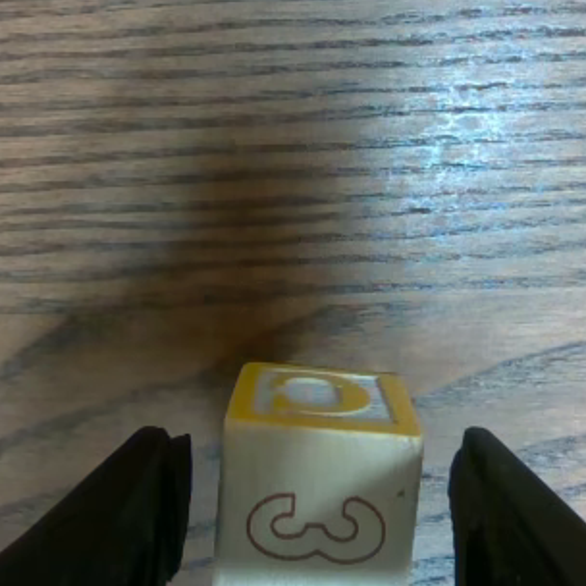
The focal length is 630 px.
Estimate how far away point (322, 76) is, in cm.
11.5
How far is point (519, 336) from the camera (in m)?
0.12
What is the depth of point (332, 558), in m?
0.08
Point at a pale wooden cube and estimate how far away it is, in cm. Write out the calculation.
Position in the image: (320, 463)
Edge pixels: (223, 474), (417, 487)
Apparent span = sqrt((417 - 223)^2 + (487 - 474)^2) = 194 px
Real span: about 2.6 cm
Depth = focal length * real span / apparent span = 630 * 2.6 / 194 = 8.4 cm
